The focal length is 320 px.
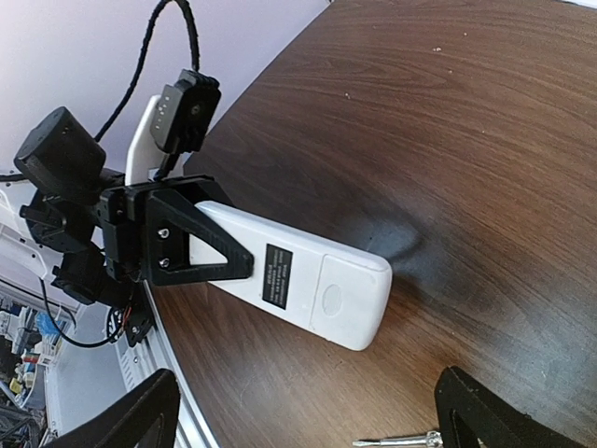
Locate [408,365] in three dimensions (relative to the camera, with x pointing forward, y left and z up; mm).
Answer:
(216, -80, -109)

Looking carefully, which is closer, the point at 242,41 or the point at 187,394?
the point at 187,394

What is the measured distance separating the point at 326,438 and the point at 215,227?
0.629 feet

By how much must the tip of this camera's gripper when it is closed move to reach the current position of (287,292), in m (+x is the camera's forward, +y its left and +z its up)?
(0.080, 0.010, 0.016)

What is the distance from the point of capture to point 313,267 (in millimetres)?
161

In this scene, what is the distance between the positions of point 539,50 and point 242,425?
0.520 meters

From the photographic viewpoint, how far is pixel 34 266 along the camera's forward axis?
0.324m

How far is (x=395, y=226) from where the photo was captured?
27.8 cm

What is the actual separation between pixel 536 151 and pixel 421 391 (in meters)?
0.225

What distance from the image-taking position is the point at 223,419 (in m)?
0.279

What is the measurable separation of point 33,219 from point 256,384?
27.3cm

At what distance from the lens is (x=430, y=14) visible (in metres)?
0.394

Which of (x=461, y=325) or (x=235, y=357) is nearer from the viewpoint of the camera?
(x=461, y=325)

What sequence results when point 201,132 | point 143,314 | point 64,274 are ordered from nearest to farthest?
point 201,132, point 64,274, point 143,314

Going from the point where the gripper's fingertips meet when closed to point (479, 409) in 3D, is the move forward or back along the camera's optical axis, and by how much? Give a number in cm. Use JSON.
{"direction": "back", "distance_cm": 2.8}

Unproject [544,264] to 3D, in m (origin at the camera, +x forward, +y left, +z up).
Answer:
(0.188, -0.180, -0.032)

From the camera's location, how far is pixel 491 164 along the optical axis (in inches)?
9.73

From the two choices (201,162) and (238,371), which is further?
(201,162)

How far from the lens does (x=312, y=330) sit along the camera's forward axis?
0.169 meters

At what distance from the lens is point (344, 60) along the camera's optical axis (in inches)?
17.81

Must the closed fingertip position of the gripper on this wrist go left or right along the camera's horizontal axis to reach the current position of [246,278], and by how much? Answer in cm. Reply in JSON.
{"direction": "left", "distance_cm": 3.4}

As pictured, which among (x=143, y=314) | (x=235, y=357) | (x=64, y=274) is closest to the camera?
(x=235, y=357)

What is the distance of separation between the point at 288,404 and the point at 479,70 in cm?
40.3

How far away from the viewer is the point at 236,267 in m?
0.179

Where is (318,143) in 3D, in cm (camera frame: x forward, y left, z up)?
(39.0, -1.9, 9.9)

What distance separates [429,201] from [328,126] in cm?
18.2

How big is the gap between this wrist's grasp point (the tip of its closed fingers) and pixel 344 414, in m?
0.168
